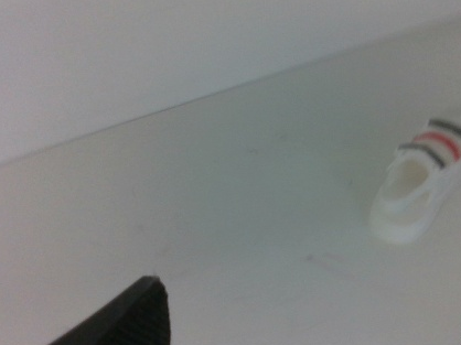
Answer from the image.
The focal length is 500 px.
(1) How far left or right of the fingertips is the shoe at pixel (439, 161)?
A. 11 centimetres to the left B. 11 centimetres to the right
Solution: B
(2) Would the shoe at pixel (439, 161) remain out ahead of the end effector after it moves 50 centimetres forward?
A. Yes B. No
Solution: B
